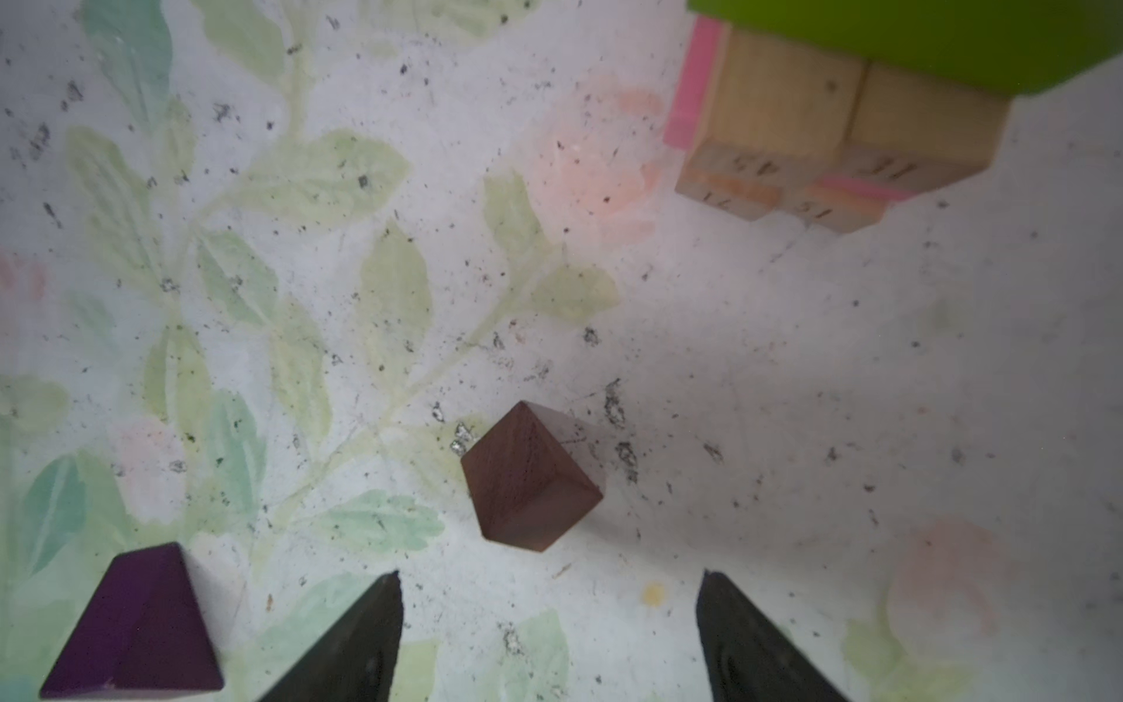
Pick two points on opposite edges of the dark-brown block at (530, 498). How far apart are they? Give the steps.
Real size: about 3.9 cm
Edges: (481, 439), (560, 535)
Apparent size = sqrt((560 - 481)^2 + (535 - 439)^2) = 124 px
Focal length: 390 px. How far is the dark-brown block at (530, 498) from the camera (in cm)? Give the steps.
Depth = focal length * real size / apparent size = 390 * 3.9 / 124 = 12.3 cm
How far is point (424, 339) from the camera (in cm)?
12.9
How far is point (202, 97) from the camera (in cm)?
12.8
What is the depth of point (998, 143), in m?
0.07
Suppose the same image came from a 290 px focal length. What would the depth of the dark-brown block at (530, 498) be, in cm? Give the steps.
Depth = focal length * real size / apparent size = 290 * 3.9 / 124 = 9.1 cm
